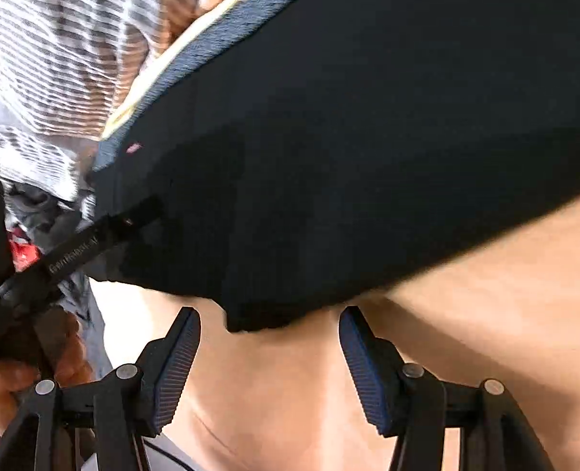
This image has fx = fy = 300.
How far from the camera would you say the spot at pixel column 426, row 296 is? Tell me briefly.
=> I'd estimate 0.116 m.
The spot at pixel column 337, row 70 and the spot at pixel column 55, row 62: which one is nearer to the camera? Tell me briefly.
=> Closer: the spot at pixel column 337, row 70
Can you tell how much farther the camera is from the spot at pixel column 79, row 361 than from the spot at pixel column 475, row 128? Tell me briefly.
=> By about 0.030 m.
